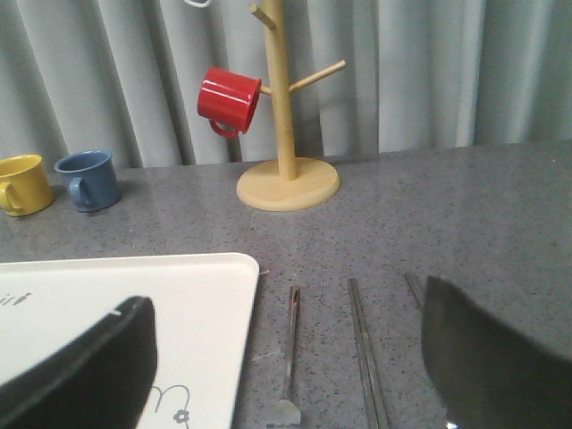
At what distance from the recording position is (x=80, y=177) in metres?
0.590

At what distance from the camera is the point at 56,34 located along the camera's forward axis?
2.120 feet

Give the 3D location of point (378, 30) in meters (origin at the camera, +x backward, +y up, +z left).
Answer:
(-0.623, 0.244, -0.134)

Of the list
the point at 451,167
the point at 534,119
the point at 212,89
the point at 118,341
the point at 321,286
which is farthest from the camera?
the point at 534,119

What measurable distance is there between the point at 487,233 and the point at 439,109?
26.3 cm

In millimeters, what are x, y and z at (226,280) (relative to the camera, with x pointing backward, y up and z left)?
(-455, -79, 59)

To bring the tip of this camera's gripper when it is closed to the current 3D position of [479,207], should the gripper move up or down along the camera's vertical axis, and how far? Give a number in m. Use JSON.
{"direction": "up", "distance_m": 0.028}

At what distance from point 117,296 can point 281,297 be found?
0.554 ft

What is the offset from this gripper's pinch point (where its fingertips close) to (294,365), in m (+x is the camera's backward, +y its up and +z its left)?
(-0.241, -0.099, -0.006)

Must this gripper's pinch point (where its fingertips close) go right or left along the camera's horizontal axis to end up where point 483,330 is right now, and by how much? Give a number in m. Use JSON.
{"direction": "right", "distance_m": 0.037}

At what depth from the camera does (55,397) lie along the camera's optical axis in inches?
2.79

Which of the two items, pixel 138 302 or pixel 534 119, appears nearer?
pixel 138 302

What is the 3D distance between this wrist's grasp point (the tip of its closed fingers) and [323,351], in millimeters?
267

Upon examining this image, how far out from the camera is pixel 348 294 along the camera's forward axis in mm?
423

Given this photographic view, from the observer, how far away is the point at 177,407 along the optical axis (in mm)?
332

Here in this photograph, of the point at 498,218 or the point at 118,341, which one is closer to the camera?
the point at 118,341

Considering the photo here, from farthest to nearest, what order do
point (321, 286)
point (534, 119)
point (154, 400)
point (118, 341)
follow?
point (534, 119) → point (321, 286) → point (154, 400) → point (118, 341)

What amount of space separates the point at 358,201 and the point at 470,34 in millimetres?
282

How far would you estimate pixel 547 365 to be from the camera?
77 millimetres

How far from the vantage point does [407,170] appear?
25.17 inches

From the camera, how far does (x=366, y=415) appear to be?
0.314 metres

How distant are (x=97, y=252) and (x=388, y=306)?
0.343 m

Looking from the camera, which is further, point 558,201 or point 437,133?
point 437,133

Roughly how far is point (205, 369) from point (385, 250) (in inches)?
8.90

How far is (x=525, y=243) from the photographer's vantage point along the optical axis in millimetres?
463

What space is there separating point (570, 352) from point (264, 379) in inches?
9.33

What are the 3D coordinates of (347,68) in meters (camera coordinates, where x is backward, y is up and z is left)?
(-0.654, 0.201, -0.095)
